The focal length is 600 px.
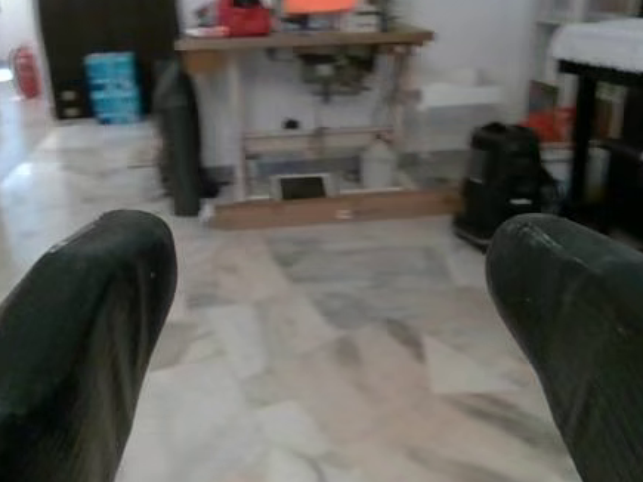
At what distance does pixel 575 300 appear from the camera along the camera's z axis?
8.1 cm

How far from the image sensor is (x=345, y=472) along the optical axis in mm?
1144

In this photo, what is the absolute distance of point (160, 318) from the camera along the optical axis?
99 millimetres

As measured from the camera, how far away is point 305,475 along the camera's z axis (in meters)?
1.142

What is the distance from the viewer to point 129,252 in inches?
3.17

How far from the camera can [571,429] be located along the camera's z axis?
0.096 meters

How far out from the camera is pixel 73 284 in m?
0.069

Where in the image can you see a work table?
[308,37]
